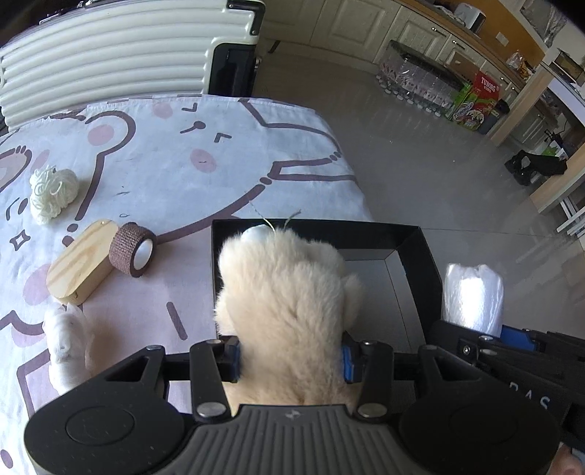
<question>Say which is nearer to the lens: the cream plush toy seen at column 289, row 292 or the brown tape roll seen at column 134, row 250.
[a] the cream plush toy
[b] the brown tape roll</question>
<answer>a</answer>
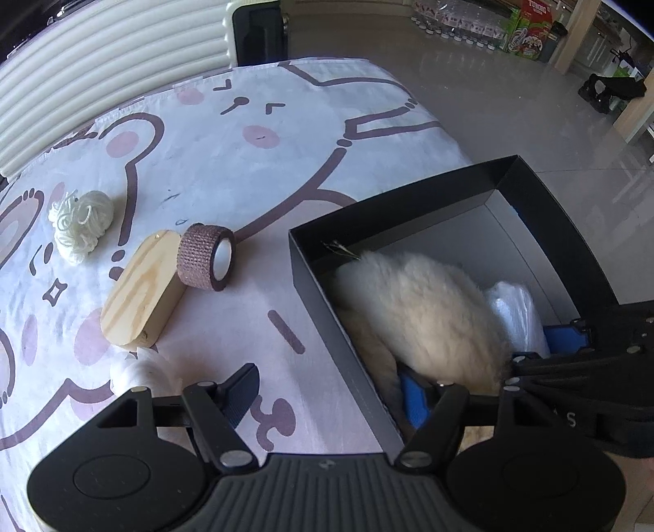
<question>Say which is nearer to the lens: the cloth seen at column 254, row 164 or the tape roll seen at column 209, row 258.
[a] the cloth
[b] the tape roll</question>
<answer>b</answer>
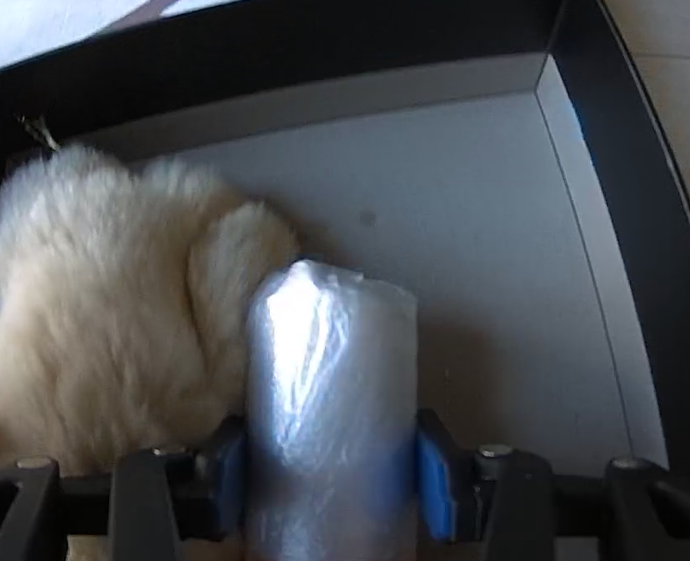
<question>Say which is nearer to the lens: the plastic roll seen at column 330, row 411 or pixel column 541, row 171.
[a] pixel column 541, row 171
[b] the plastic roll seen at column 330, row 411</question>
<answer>b</answer>
